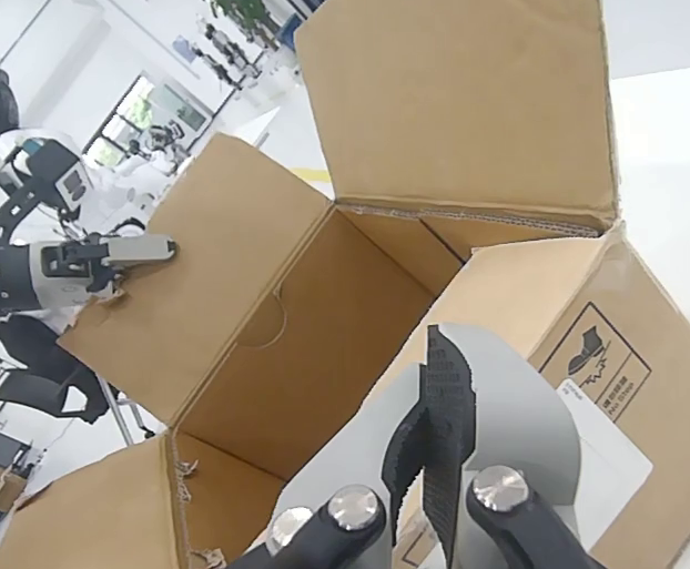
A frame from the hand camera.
Query: does point [433, 564] exceed 30 centimetres in distance from the camera
Write 1 for yes and 0 for no.
Result: 0
Query: How far from point [189, 544] is point [261, 278]? Round it. Don't use digits.
Result: Twenty-two centimetres.
Query: Is the separation between point [78, 89] and the camera under 300 centimetres? Write 1 for yes and 0 for no.
Result: 0
Query: Work out how far point [58, 105] is from the camera's viewpoint. Round it. Don't use digits.
Result: Six hundred twenty-six centimetres.
